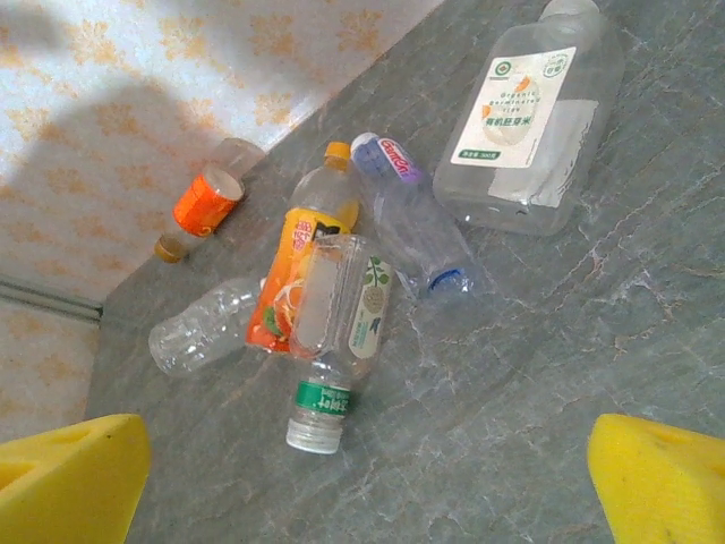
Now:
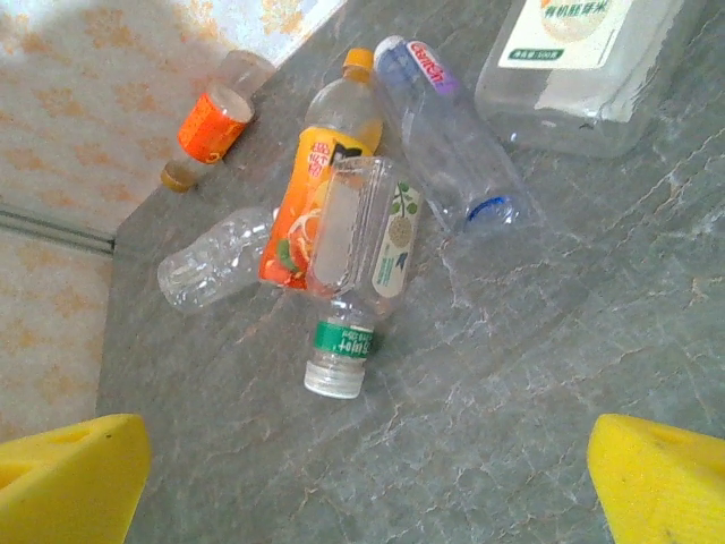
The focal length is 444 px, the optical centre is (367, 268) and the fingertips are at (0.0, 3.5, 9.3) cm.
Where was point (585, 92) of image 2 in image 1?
[517, 185]
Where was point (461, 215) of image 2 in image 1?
[424, 285]
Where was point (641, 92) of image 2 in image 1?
[563, 185]
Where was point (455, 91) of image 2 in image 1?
[418, 180]
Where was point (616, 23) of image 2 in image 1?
[538, 134]
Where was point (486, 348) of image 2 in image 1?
[450, 403]
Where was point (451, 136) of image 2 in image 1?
[415, 218]
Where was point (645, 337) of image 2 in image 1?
[581, 388]
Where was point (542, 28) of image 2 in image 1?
[483, 134]
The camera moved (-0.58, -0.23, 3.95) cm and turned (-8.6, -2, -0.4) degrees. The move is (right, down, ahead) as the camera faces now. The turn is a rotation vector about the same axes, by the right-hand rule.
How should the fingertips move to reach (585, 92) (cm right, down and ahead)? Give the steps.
Same point in image 1: (517, 185)
Lens distortion: small
With the camera's turn undone = (517, 185) rotated by (8.6, 2, 0.4) degrees = (542, 113)
Shift in x = 542 − 585 = -43 px
Pixels from centre = 542 − 367 = 175 px
Depth = (focal length × move right − pixels from centre × move ahead) / shift = (444 × (-0.58) − 175 × 3.95) / (-43) = (-257.52 − 691.25) / (-43) = -948.77 / (-43) = 22.1 cm
Right of the camera ≈ 11.0 cm
Down from the camera ≈ -8.9 cm
From the fingertips = (right, down, depth) − fingertips = (11.0, -8.9, 22.1) − (0.0, 3.5, 9.3) = (11.0, -12.4, 12.8) cm
Would closing now pinch that exact spot? no
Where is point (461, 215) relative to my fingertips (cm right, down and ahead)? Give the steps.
Same point in image 1: (424, 285)
Lens distortion: small
With the camera's turn undone = (424, 285) rotated by (8.6, 2, 0.4) degrees = (440, 219)
Shift in x = 440 − 461 = -21 px
Pixels from centre = 440 − 367 = 73 px
Depth = (focal length × move right − pixels from centre × move ahead) / shift = (444 × (-0.58) − 73 × 3.95) / (-21) = (-257.52 − 288.35) / (-21) = -545.87 / (-21) = 26.0 cm
Right of the camera = (x − centre x) × depth / focal length = (461 − 367) × 26.0 / 444 = 5.5 cm
Down from the camera = (y − centre y) × depth / focal length = (215 − 268) × 26.0 / 444 = -3.1 cm
From the fingertips = (right, down, depth) − fingertips = (5.5, -3.1, 26.0) − (0.0, 3.5, 9.3) = (5.5, -6.6, 16.7) cm
Would closing now pinch that exact spot? no
